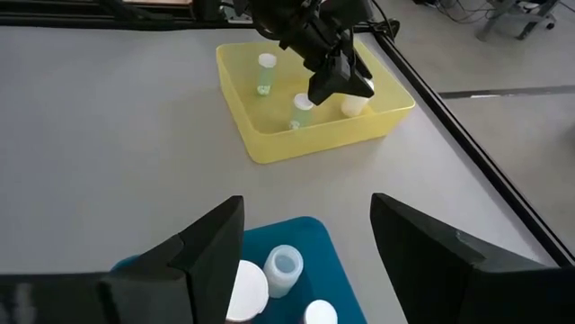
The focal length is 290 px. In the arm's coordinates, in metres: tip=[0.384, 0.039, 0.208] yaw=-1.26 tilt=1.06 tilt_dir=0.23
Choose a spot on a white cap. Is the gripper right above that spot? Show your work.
White cap: at (248, 301)
Where the gripper would land: below the image
Offset right in the image ≈ -0.019 m
Offset up in the image ≈ 0.003 m
Image right, in the arm's axes = (cos(yaw), sin(yaw)) = (cos(-1.26), sin(-1.26)) = (0.306, -0.952)
Image up, in the arm's axes = (-sin(yaw), cos(yaw)) = (0.952, 0.306)
Move = offset right × image right + offset up × image up = -0.019 × (0.306, -0.952) + 0.003 × (0.952, 0.306) = (-0.003, 0.019) m
Goal = tip + move = (0.384, 0.039) + (-0.003, 0.019) = (0.381, 0.058) m
Distance to move = √((-0.003)² + 0.019²) = 0.019 m
Lined up (within 0.02 m)? 0.019 < 0.02, so yes
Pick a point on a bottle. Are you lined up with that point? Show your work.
Bottle: at (266, 59)
Where the gripper would land: below the image
Offset right in the image ≈ -0.020 m
Offset up in the image ≈ 0.331 m
Image right, in the arm's axes = (cos(yaw), sin(yaw)) = (cos(-1.26), sin(-1.26)) = (0.306, -0.952)
Image up, in the arm's axes = (-sin(yaw), cos(yaw)) = (0.952, 0.306)
Move = offset right × image right + offset up × image up = -0.020 × (0.306, -0.952) + 0.331 × (0.952, 0.306) = (0.309, 0.120) m
Goal = tip + move = (0.384, 0.039) + (0.309, 0.120) = (0.693, 0.159) m
Distance to move = √(0.309² + 0.120²) = 0.331 m
Lined up (within 0.02 m)? 0.331 ≥ 0.02, so no
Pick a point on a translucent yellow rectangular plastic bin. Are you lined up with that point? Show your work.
Translucent yellow rectangular plastic bin: at (276, 143)
Where the gripper would land: below the image
Offset right in the image ≈ 0.001 m
Offset up in the image ≈ 0.189 m
Image right, in the arm's axes = (cos(yaw), sin(yaw)) = (cos(-1.26), sin(-1.26)) = (0.306, -0.952)
Image up, in the arm's axes = (-sin(yaw), cos(yaw)) = (0.952, 0.306)
Move = offset right × image right + offset up × image up = 0.001 × (0.306, -0.952) + 0.189 × (0.952, 0.306) = (0.180, 0.057) m
Goal = tip + move = (0.384, 0.039) + (0.180, 0.057) = (0.564, 0.096) m
Distance to move = √(0.180² + 0.057²) = 0.189 m
Lined up (within 0.02 m)? 0.189 ≥ 0.02, so no
